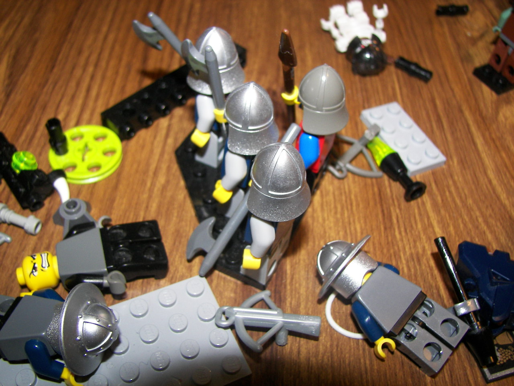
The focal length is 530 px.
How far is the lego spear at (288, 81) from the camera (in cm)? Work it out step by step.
Edge pixels: (285, 29), (292, 122)
Real size ~ 2.8 cm
Size in the image = sqrt((292 - 285)**2 + (122 - 29)**2) = 93 px
Depth = focal length * real size / size in the image = 530 * 2.8 / 93 = 16.0 cm
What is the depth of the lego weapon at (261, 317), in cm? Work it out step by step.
Edge pixels: (215, 317), (319, 333)
Real size ~ 2.9 cm
Size in the image = sqrt((319 - 215)**2 + (333 - 317)**2) = 105 px
Depth = focal length * real size / size in the image = 530 * 2.9 / 105 = 14.6 cm
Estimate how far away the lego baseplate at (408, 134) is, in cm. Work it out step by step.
Edge pixels: (375, 106), (430, 169)
Real size ~ 3.1 cm
Size in the image = sqrt((430 - 375)**2 + (169 - 106)**2) = 84 px
Depth = focal length * real size / size in the image = 530 * 3.1 / 84 = 19.6 cm
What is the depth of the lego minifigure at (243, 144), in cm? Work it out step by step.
Edge pixels: (245, 83), (229, 200)
Real size ~ 3.4 cm
Size in the image = sqrt((245 - 229)**2 + (200 - 83)**2) = 118 px
Depth = focal length * real size / size in the image = 530 * 3.4 / 118 = 15.3 cm
